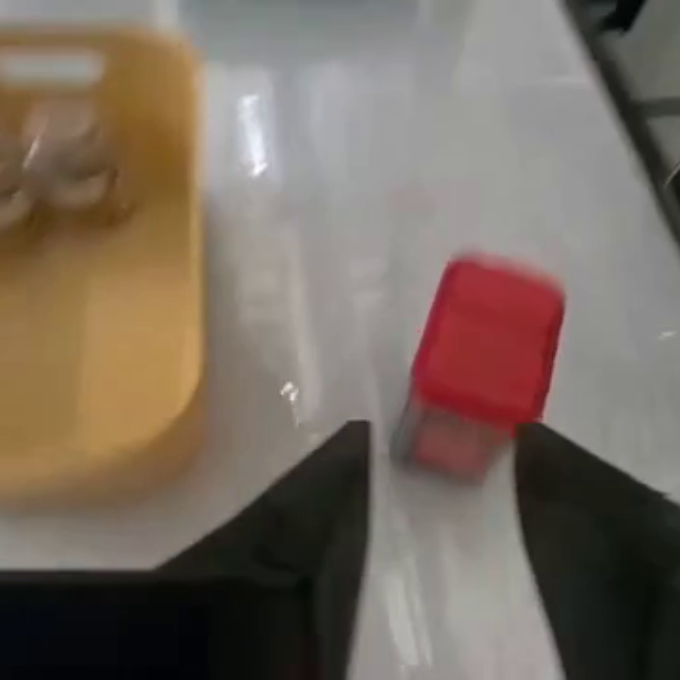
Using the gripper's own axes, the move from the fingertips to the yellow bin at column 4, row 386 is 0.185 meters to the left, 0.055 meters down and 0.153 meters forward.
